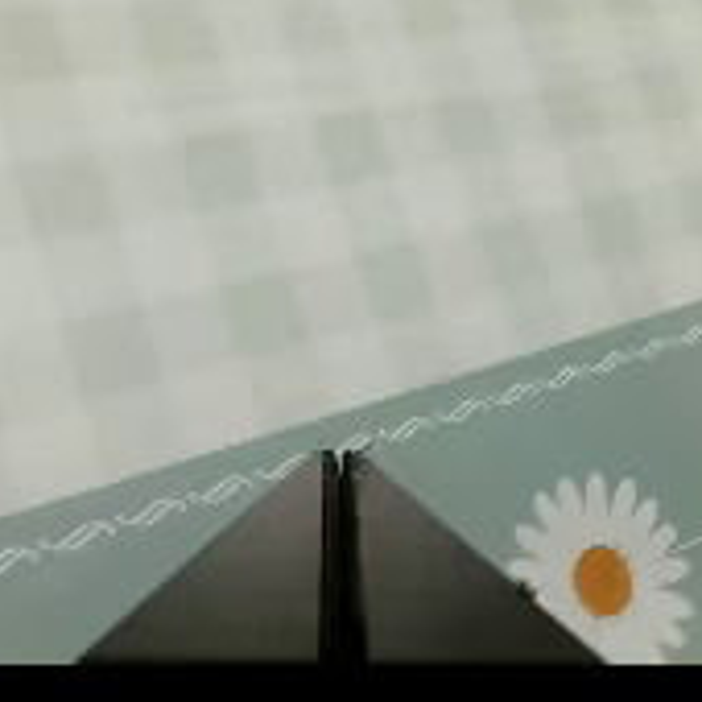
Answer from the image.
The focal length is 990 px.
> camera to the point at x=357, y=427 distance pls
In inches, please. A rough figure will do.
19 in.
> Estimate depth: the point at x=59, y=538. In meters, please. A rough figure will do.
0.42 m.
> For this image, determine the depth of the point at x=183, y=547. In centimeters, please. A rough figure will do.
44 cm.
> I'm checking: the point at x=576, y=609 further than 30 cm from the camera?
Yep.
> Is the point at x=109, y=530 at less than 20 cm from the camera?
Nope.
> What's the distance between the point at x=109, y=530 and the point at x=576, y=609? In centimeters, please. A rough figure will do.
24 cm.
